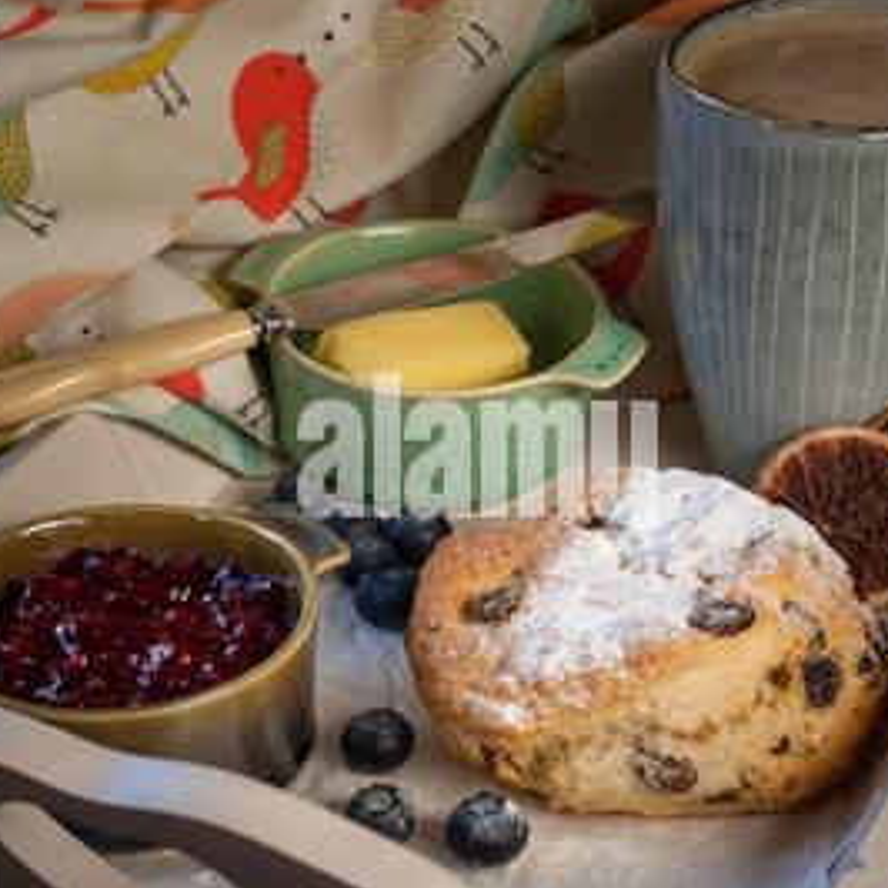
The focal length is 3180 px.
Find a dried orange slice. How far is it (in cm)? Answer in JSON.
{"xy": [862, 502], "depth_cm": 71.2}
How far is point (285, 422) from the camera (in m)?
0.763
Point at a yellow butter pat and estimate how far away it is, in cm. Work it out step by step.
Position in the image: (428, 348)
Endpoints: (315, 348), (529, 348)
Size in pixels = 529 − 315 = 214 px
True size ≈ 5.0 cm
Distance = focal length × true size / size in pixels = 3180 × 5.0 / 214 = 74.3 cm
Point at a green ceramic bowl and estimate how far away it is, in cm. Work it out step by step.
Position in the image: (469, 415)
Endpoints: (235, 278), (609, 388)
Size in pixels = √((609 − 235)² + (388 − 278)²) = 390 px
True size ≈ 9.2 cm
Distance = focal length × true size / size in pixels = 3180 × 9.2 / 390 = 75.0 cm
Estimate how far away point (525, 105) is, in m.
0.796
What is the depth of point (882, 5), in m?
0.738
